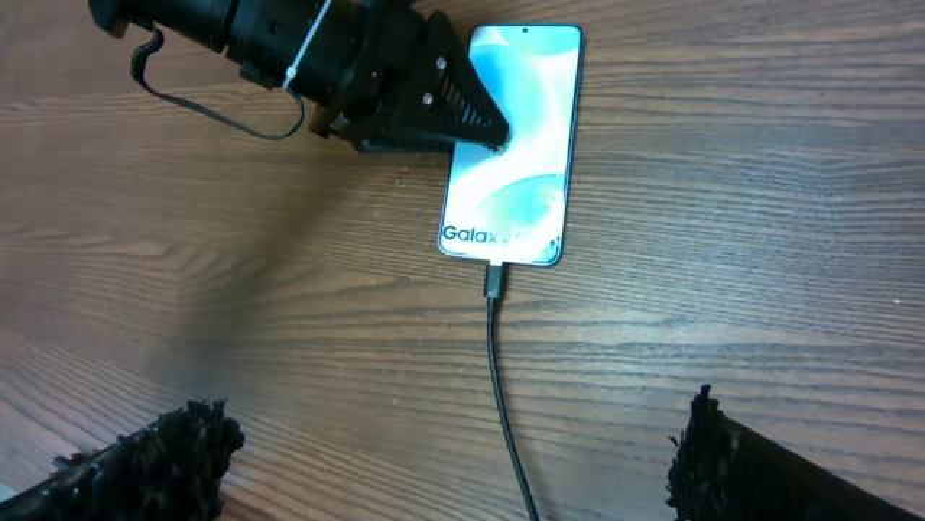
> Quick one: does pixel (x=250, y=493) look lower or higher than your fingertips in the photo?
lower
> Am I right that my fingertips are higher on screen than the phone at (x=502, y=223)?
no
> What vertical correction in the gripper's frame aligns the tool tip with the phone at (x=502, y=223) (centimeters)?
down by 3.2
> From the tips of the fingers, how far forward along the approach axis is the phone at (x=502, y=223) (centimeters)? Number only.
20.6
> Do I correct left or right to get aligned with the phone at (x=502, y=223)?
right
